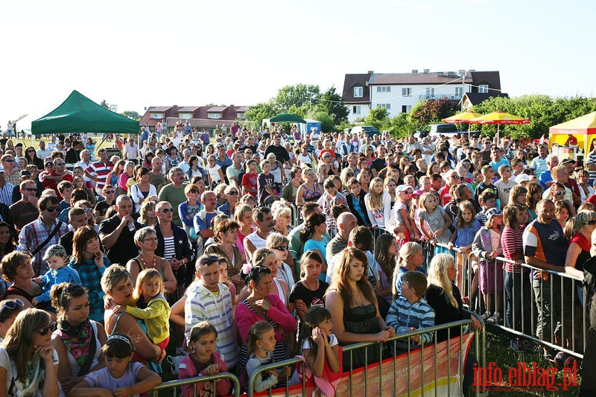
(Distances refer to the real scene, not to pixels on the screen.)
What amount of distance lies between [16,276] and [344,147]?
1791cm

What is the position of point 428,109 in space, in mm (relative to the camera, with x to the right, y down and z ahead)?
(13320, -9084, 62469)

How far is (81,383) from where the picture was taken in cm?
406

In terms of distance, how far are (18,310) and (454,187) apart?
640 cm

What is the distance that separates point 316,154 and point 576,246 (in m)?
16.2

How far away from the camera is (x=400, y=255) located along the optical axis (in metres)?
6.03

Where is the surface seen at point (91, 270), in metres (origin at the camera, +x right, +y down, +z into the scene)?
(-1.99, 0.69, 5.88)

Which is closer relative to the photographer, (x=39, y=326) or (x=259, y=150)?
(x=39, y=326)

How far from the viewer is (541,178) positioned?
11469 mm

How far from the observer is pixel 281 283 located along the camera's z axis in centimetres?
564

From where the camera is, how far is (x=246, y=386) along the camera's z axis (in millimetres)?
4805

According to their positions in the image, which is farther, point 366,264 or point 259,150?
point 259,150

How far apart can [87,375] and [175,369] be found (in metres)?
0.84

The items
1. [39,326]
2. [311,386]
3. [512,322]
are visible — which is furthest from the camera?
[512,322]

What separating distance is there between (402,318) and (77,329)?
267 cm

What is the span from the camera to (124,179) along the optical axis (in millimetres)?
11250

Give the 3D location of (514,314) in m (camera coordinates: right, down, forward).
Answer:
(2.46, 1.32, 6.93)

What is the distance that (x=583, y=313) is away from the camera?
6074 mm

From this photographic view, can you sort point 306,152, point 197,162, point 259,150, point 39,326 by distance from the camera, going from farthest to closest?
point 259,150, point 306,152, point 197,162, point 39,326

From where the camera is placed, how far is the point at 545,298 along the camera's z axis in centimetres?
660

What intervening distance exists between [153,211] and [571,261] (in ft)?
15.7

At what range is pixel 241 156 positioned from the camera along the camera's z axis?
43.4 ft

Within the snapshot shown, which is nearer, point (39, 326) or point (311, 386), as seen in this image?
point (39, 326)
